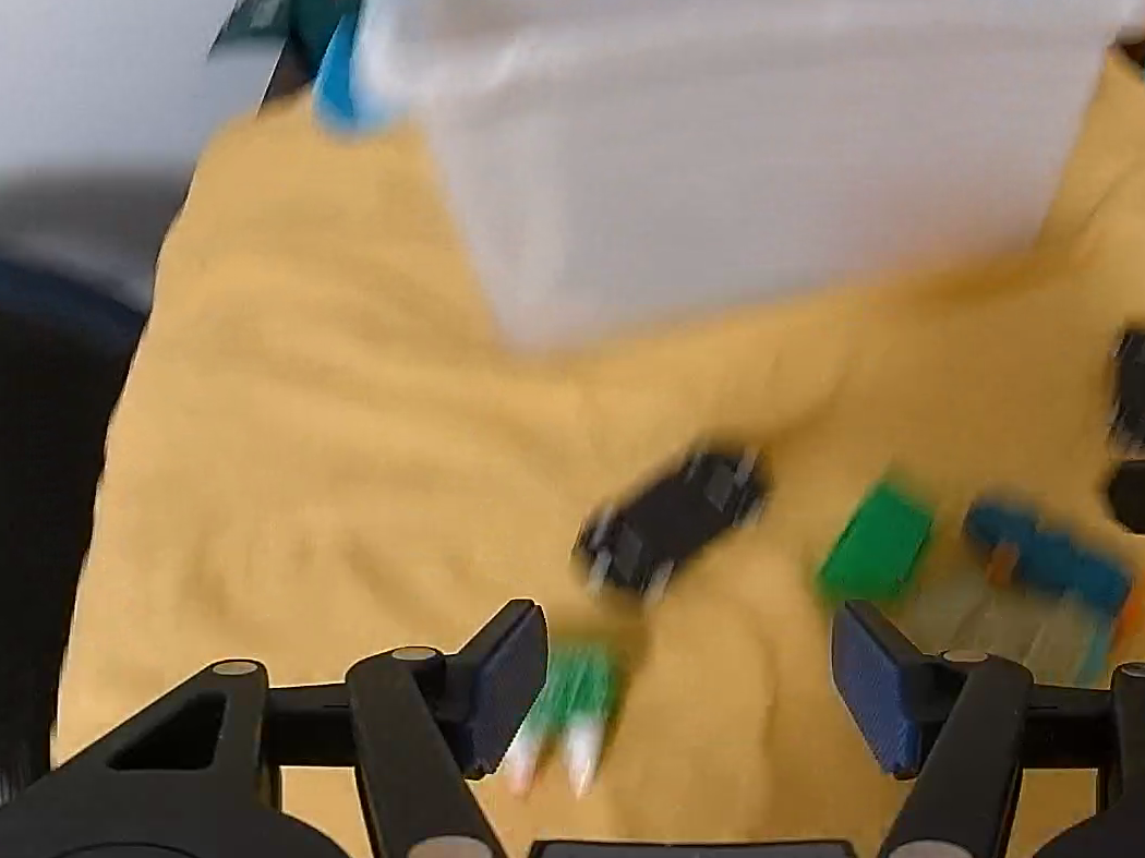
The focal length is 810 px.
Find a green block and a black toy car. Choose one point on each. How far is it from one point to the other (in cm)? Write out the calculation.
Green block: pixel (877, 543), depth ≈ 21.6 cm
Black toy car: pixel (673, 521), depth ≈ 24.0 cm
Difference in the image plane ≈ 5.6 cm
Depth difference = 24.0 - 21.6 = 2.4 cm
Distance = √(difference in the image plane² + depth difference²) = √(5.6² + 2.4²) = 6.1 cm
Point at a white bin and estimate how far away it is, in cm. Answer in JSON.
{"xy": [733, 96], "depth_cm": 21.9}
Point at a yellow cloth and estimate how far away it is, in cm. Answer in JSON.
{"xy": [340, 401], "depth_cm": 28.7}
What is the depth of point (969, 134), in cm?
25.6
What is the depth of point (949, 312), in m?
0.299
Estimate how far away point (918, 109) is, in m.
0.240
